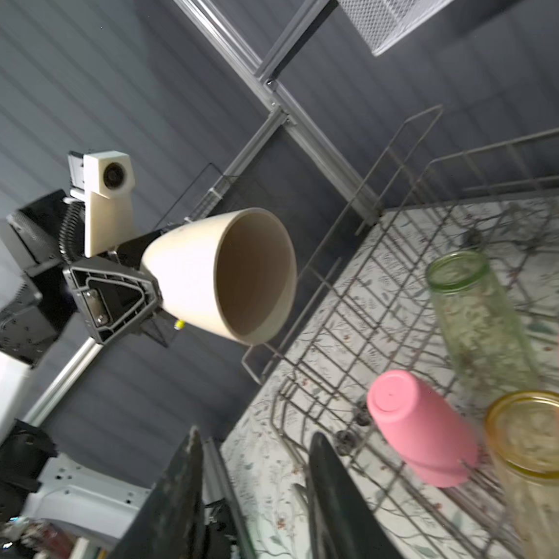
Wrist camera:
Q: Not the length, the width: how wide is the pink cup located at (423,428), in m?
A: 0.068
